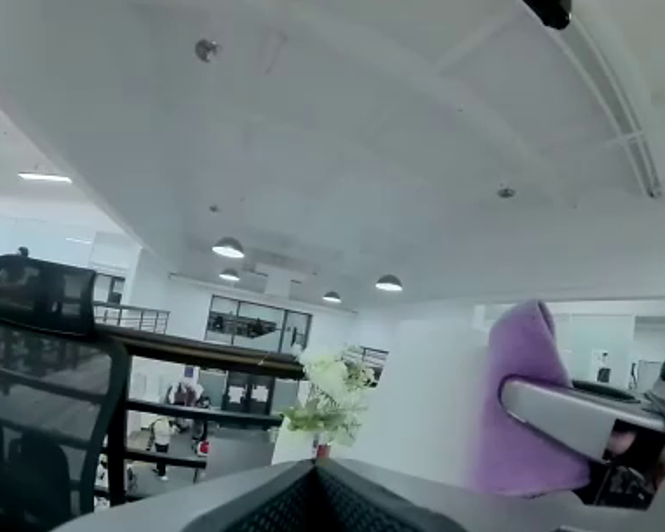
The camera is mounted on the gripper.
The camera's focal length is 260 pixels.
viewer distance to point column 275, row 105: 284.8 centimeters
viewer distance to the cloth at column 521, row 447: 12.8 centimeters
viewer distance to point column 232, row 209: 482.6 centimeters
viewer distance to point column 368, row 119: 295.9 centimeters
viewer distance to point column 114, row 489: 49.5 centimeters
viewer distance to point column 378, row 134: 313.6 centimeters
